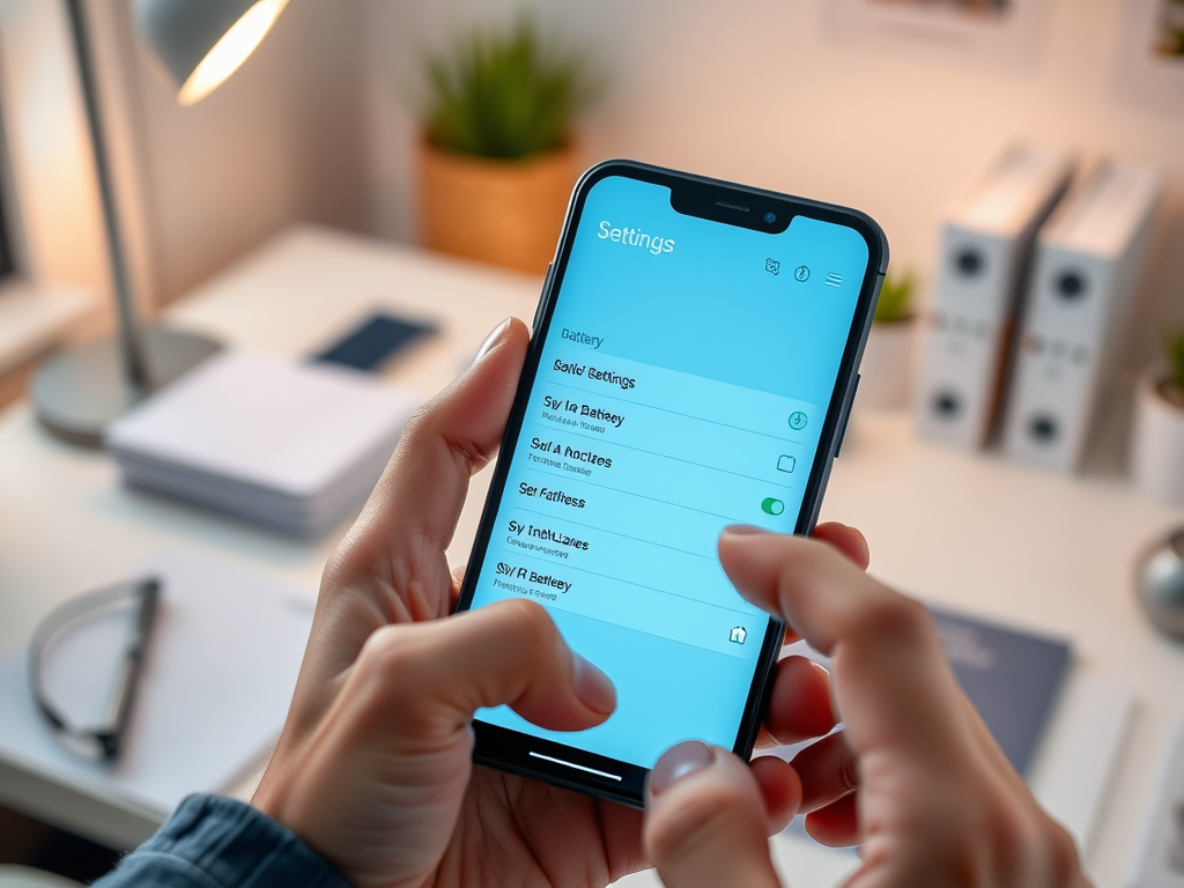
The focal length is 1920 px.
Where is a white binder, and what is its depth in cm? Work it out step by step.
Position in the image: (1078, 311)
Edge pixels: (1035, 460), (1123, 164)
Span in pixels = sqrt((1123 - 1035)^2 + (460 - 164)^2) = 309 px
Real span: about 26.2 cm
Distance = focal length * real span / span in pixels = 1920 * 26.2 / 309 = 162.8 cm
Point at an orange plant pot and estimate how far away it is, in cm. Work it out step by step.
Position in the image: (494, 205)
Edge pixels: (420, 199), (563, 211)
Span in pixels = sqrt((563 - 420)^2 + (211 - 199)^2) = 144 px
Real span: about 14.6 cm
Distance = focal length * real span / span in pixels = 1920 * 14.6 / 144 = 194.7 cm
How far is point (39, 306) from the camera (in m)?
1.83
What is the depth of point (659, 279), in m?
1.16
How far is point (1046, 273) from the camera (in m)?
1.59
